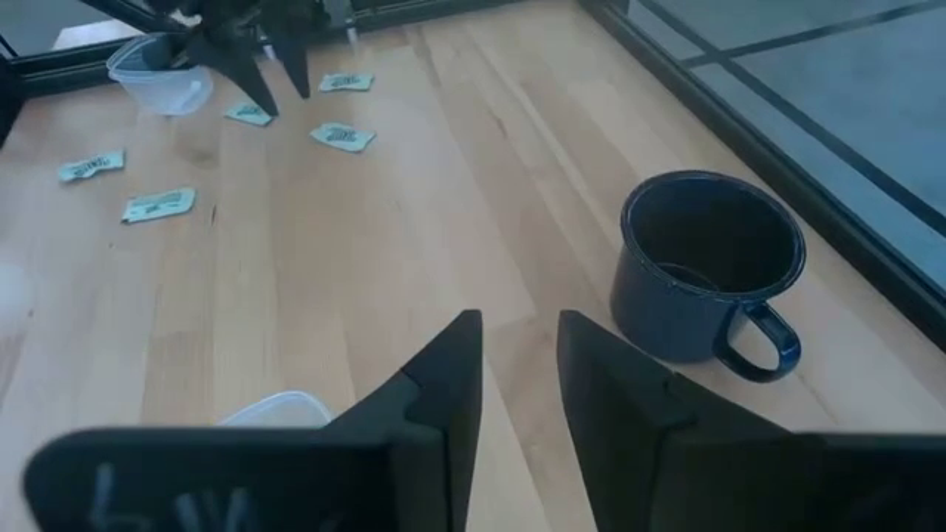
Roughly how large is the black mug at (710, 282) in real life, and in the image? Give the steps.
Actual size ~ 12.0 cm
Edge pixels: (701, 359), (724, 176)
Apparent size = sqrt((724 - 701)**2 + (359 - 176)**2) = 184 px
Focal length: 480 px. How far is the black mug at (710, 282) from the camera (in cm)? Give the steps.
Depth = focal length * actual size / apparent size = 480 * 12.0 / 184 = 31.3 cm
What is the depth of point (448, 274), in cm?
38.1
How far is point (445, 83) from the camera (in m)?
0.550
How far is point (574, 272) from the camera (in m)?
0.377
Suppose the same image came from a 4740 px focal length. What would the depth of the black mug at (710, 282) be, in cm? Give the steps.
Depth = focal length * actual size / apparent size = 4740 * 12.0 / 184 = 309.1 cm
